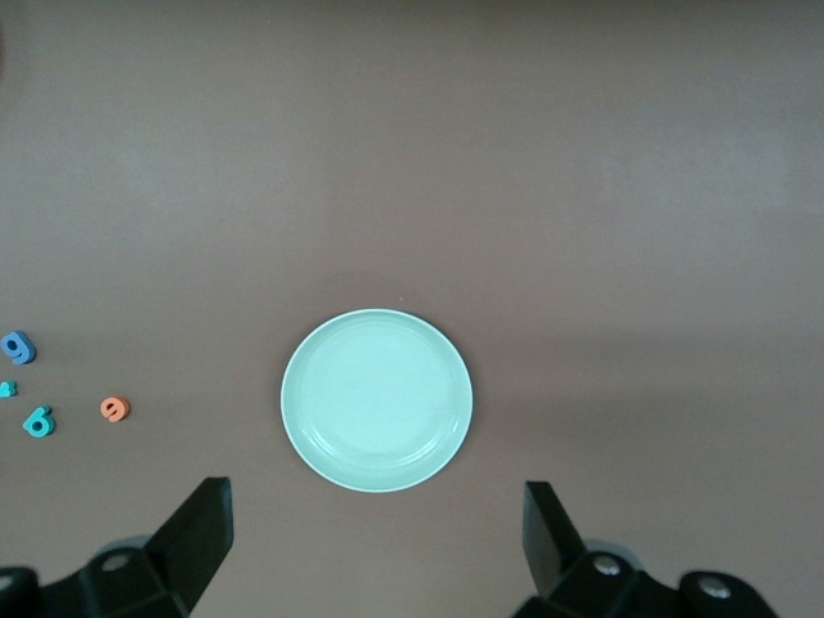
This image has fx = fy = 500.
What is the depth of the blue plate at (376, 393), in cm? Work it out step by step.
Physical size ≈ 19.9 cm
Edges: (281, 400), (471, 400)
Apparent size = 471 - 281 = 190 px
Depth = focal length × physical size / apparent size = 500 × 19.9 / 190 = 52.4 cm
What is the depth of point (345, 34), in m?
0.489
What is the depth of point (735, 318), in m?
0.535
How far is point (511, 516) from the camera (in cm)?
56.3
